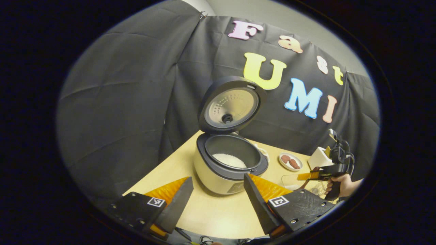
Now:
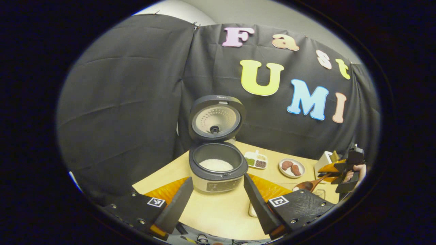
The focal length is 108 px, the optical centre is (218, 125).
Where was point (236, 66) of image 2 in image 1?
[240, 58]
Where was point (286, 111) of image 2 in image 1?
[284, 107]
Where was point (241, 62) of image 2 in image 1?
[245, 54]
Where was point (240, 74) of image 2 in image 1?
[244, 66]
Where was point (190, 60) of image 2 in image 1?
[190, 45]
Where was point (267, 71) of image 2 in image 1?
[271, 67]
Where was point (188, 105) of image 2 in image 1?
[182, 92]
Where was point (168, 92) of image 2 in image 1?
[161, 75]
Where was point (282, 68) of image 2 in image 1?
[284, 66]
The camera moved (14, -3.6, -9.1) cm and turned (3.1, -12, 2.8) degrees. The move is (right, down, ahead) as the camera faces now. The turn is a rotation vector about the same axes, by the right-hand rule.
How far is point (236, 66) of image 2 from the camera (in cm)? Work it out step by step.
Same point in image 1: (240, 58)
Lens distortion: too large to triangulate
Estimated depth ≈ 78.0 cm
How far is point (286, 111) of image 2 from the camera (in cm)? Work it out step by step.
Same point in image 1: (284, 107)
Lens distortion: too large to triangulate
Estimated depth ≈ 75.2 cm
